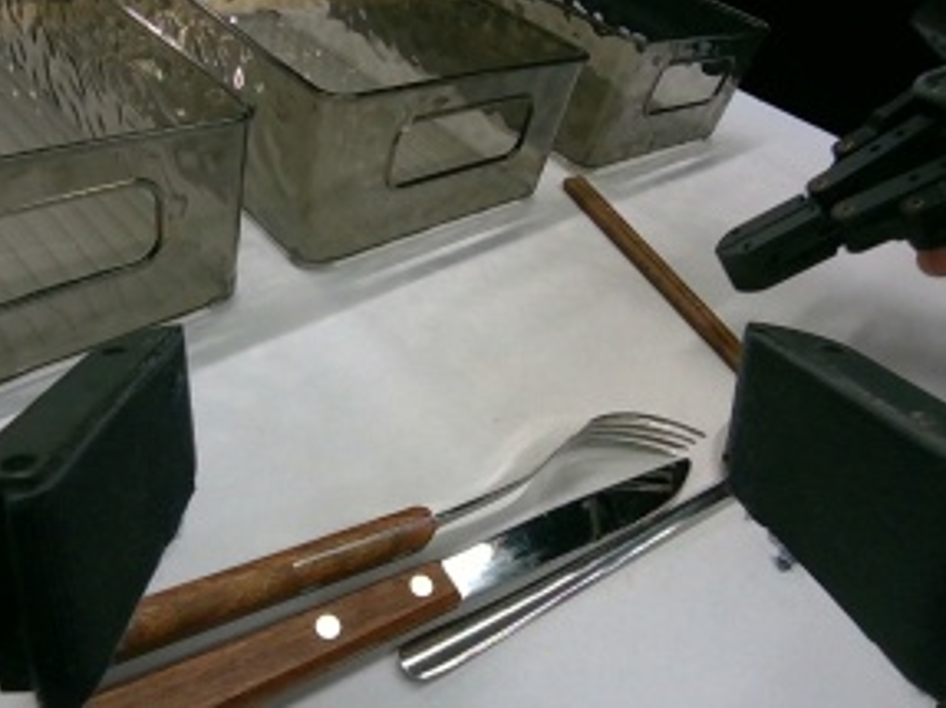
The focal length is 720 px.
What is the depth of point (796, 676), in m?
0.198
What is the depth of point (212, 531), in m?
0.196
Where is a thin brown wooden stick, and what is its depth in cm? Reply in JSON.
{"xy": [641, 255], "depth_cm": 34.6}
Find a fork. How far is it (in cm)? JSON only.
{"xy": [222, 597], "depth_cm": 17.1}
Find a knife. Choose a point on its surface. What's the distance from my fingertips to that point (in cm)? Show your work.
Where the fingertips would meet: at (465, 360), depth ≈ 11.4 cm
Knife: at (271, 660), depth ≈ 16.5 cm
Forward = object depth - fingertip depth = 16.5 - 11.4 = 5.1 cm
Right of the fingertips ≈ -4.0 cm
Down from the fingertips ≈ 7.3 cm
Total distance = √(forward² + right² + down²) = √(5.1² + (-4.0)² + 7.3²) = 9.8 cm
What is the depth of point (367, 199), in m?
0.285
